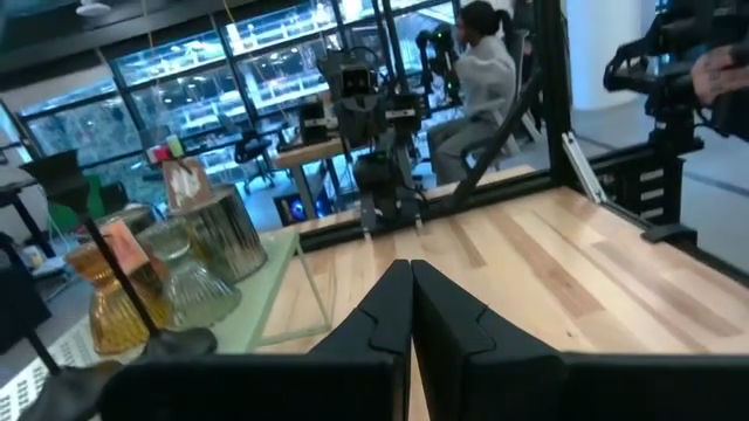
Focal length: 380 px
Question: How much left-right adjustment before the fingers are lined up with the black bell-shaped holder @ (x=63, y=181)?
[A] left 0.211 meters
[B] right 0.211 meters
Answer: A

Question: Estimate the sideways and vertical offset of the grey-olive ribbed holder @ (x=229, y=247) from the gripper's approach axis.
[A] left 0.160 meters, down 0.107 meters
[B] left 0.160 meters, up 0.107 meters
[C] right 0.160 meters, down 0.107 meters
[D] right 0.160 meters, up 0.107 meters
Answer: A

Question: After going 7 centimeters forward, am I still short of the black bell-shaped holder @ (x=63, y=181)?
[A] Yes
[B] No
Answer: A

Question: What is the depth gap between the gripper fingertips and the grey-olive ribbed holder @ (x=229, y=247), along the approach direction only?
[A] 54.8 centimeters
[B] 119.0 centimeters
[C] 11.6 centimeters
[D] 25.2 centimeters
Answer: D

